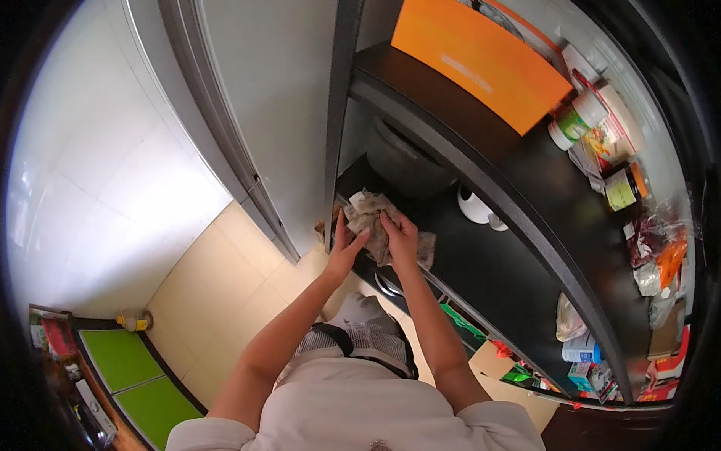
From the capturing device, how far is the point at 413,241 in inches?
16.74

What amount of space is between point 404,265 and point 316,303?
17.2 cm

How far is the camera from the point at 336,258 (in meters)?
0.435

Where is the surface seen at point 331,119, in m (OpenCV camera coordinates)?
(-0.049, -0.175, 0.360)

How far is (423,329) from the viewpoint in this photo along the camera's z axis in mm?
395

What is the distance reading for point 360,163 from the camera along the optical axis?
64.1cm

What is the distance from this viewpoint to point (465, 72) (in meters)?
0.243

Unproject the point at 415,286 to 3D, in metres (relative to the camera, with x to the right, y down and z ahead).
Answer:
(0.100, 0.112, 0.410)

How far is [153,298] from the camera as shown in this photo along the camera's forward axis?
1.111 m

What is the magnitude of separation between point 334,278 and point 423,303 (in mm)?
170

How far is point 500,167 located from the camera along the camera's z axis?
0.979 ft

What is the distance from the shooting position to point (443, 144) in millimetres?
266

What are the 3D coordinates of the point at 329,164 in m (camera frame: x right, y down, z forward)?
(-0.069, -0.134, 0.508)

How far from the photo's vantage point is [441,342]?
36.4 centimetres
